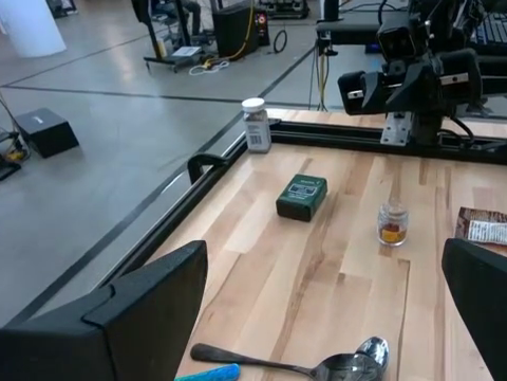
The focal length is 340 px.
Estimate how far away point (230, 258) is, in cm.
48.7
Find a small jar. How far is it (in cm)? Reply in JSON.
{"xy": [394, 223], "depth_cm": 46.1}
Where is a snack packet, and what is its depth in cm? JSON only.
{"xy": [506, 229], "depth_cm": 47.1}
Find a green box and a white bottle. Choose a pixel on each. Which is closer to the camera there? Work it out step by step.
Green box: pixel (300, 198), depth ≈ 53.9 cm
White bottle: pixel (257, 125), depth ≈ 69.4 cm
Comparison: 53.9 < 69.4
Answer: green box
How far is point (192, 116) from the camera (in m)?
3.128
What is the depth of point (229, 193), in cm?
61.7
